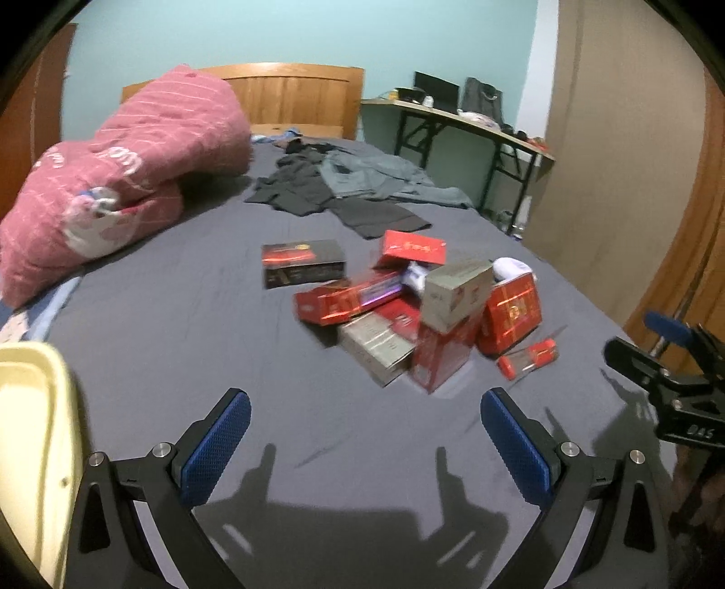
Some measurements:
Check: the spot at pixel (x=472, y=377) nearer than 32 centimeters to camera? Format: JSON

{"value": true}

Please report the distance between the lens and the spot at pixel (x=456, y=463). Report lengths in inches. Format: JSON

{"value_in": 6.1}

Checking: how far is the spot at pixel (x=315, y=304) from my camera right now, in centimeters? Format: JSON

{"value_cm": 21.8}

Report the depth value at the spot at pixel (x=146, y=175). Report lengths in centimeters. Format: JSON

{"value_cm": 26.4}

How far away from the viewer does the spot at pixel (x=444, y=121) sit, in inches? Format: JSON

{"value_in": 47.5}

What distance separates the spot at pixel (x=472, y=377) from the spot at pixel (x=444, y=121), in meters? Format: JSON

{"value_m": 1.492}

